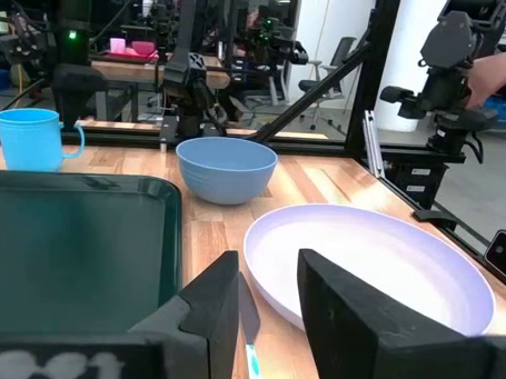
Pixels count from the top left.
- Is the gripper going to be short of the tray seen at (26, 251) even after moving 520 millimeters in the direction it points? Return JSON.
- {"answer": false}
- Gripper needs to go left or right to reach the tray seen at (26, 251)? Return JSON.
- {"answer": "left"}
